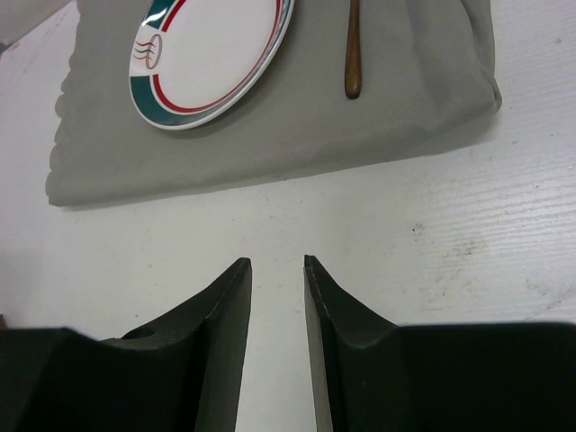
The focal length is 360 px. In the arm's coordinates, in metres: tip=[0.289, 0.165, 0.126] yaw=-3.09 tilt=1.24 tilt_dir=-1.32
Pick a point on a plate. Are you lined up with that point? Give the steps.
Plate: pixel (201, 51)
Going straight down, the gripper lands at: (361, 287)
Error right in the image ≈ -0.133 m
Error up in the image ≈ 0.231 m
Image right, in the arm's axes = (cos(yaw), sin(yaw)) = (cos(-3.09), sin(-3.09)) = (-0.999, -0.052)
Image up, in the arm's axes = (-sin(yaw), cos(yaw)) = (0.052, -0.999)
Move = error right × image right + error up × image up = -0.133 × (-0.999, -0.052) + 0.231 × (0.052, -0.999) = (0.145, -0.224) m
Goal = tip + move = (0.289, 0.165) + (0.145, -0.224) = (0.434, -0.059) m
Distance to move = √(0.145² + (-0.224)²) = 0.267 m
Lined up (within 0.02 m)? 0.267 ≥ 0.02, so no
